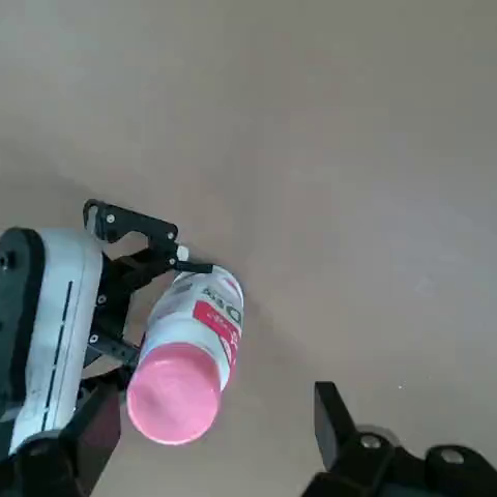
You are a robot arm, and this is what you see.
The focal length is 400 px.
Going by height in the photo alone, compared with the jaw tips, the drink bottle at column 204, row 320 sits higher.
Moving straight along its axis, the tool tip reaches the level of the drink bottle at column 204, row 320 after 51 mm.
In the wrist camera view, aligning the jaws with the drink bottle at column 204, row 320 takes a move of 11 mm left and 13 mm up.
